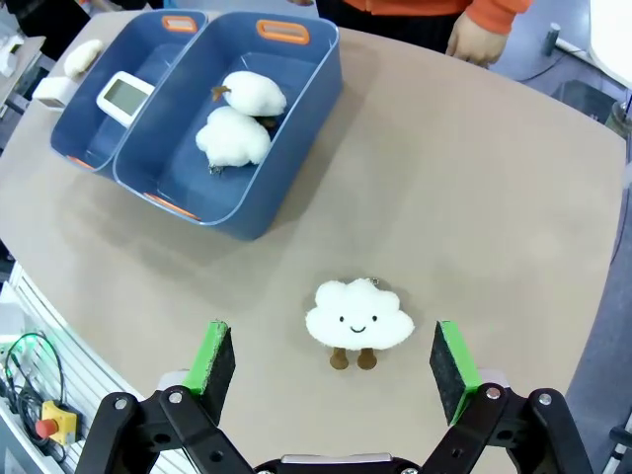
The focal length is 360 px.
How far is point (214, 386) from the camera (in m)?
0.11
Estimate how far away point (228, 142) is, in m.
0.40
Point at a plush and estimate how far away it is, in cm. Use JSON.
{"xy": [357, 314], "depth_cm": 33.2}
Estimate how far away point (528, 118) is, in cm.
38.5
